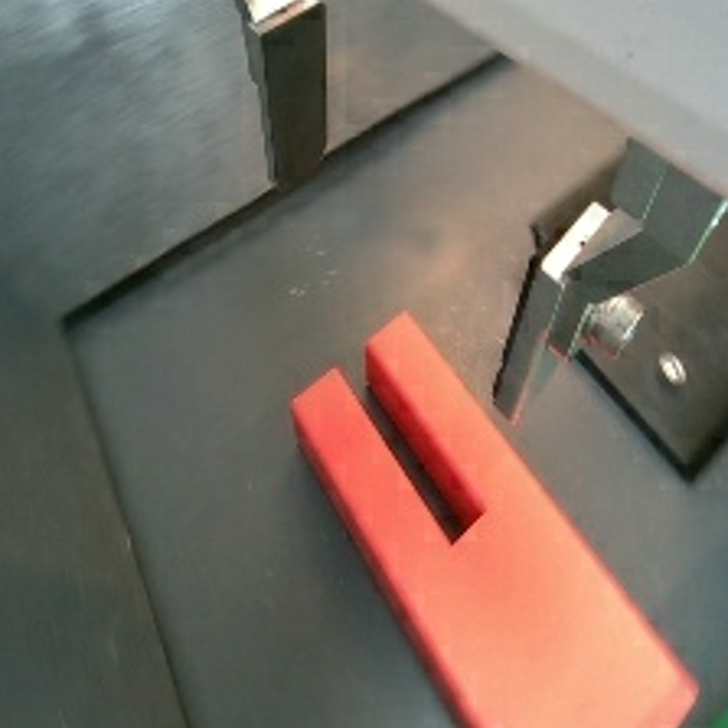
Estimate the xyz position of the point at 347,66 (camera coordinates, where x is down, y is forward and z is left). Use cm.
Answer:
(-13.5, 30.7, 1.0)

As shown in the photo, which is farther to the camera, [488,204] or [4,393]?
[488,204]

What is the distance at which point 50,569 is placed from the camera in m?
0.18

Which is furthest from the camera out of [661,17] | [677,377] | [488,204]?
[488,204]

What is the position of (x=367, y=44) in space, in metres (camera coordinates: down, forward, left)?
(-0.147, 0.312, -0.002)

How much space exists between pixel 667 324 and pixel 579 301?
176 mm

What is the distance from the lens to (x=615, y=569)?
204 millimetres

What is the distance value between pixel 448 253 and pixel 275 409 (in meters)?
0.12

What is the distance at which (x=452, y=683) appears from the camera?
0.546 ft

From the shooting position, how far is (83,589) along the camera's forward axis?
0.18 m

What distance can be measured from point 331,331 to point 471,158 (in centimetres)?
13.0

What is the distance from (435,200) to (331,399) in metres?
0.13

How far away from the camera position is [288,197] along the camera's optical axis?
30.5cm

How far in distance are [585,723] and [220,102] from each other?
27.2cm

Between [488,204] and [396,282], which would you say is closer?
[396,282]

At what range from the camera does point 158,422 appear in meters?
0.24

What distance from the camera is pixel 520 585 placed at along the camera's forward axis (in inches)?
7.02

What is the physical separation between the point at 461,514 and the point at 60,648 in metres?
0.15

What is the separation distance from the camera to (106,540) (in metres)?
0.20

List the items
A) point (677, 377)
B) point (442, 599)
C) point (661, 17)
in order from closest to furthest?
point (661, 17) → point (442, 599) → point (677, 377)

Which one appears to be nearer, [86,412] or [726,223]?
[86,412]

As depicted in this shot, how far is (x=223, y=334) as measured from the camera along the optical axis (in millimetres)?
261

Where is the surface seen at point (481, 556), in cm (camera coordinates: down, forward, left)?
(5.2, 18.3, -4.2)
